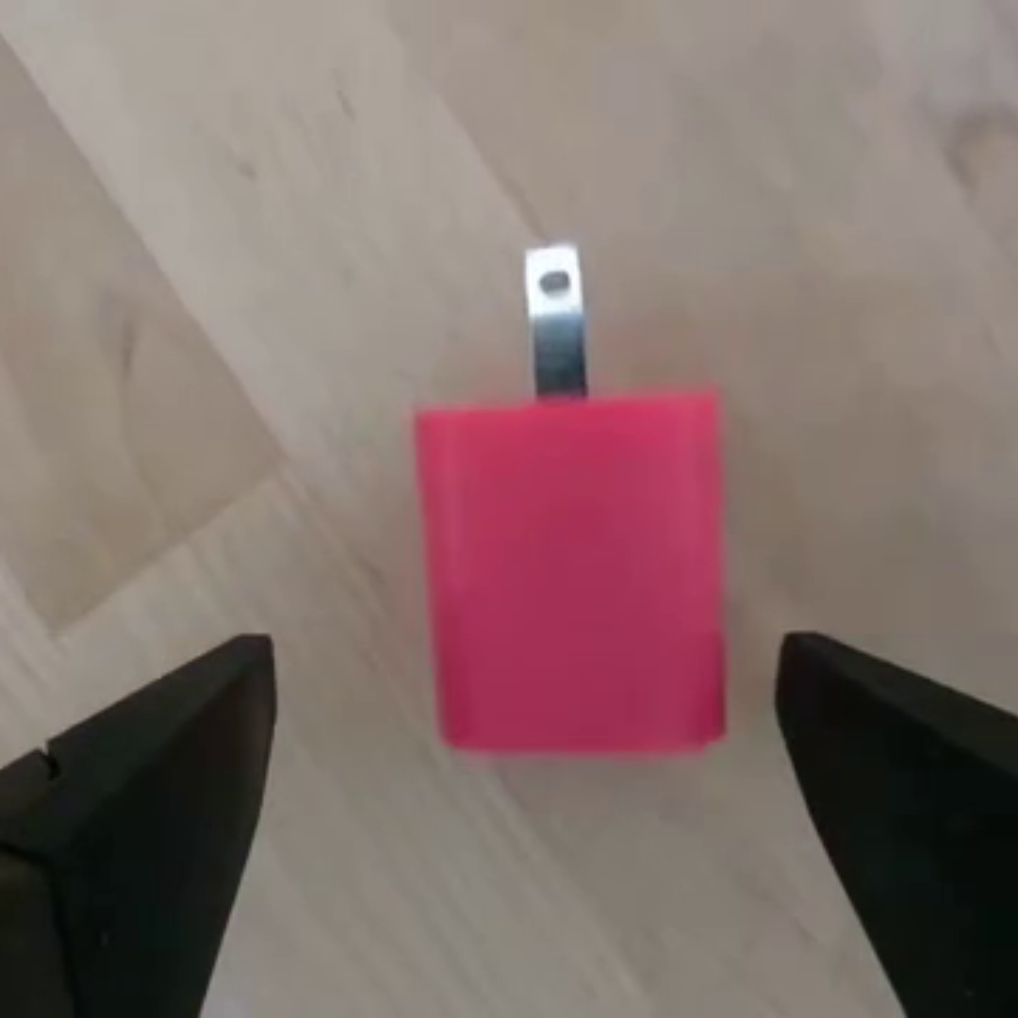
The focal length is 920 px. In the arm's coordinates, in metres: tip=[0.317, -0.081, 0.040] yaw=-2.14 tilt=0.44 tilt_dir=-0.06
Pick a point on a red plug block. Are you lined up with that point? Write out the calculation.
Red plug block: at (572, 575)
Spot straight below the gripper: (525, 667)
Offset right in the picture ≈ 0.007 m
Offset up in the picture ≈ 0.012 m
Picture right, in the arm's axes = (cos(yaw), sin(yaw)) = (cos(-2.14), sin(-2.14)) = (-0.539, -0.842)
Picture up, in the arm's axes = (-sin(yaw), cos(yaw)) = (0.842, -0.539)
Move = offset right * picture right + offset up * picture up = 0.007 * (-0.539, -0.842) + 0.012 * (0.842, -0.539) = (0.006, -0.012) m
New position = tip + move = (0.317, -0.081) + (0.006, -0.012) = (0.323, -0.093) m
Distance to move = sqrt(0.006^2 + (-0.012)^2) = 0.013 m
Lined up (within 0.02 m)? 0.013 < 0.02, so yes
